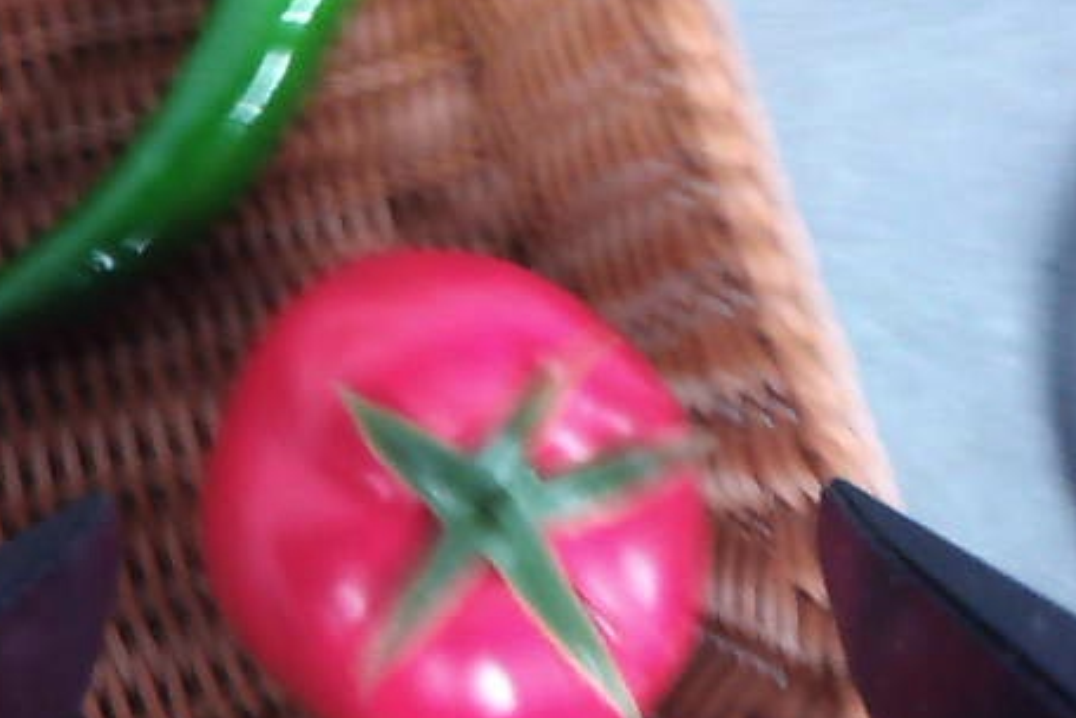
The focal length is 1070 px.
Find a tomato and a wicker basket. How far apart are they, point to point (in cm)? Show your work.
Tomato: pixel (489, 641), depth ≈ 15.0 cm
Wicker basket: pixel (536, 102), depth ≈ 21.8 cm
Gap in the image plane ≈ 8.6 cm
Depth gap = 21.8 − 15.0 = 6.8 cm
Straight-line distance = √(gap in the image plane² + depth gap²) = √(8.6² + 6.8²) = 11.0 cm
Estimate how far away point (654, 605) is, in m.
0.157
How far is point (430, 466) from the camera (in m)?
0.146
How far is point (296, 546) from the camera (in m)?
0.151
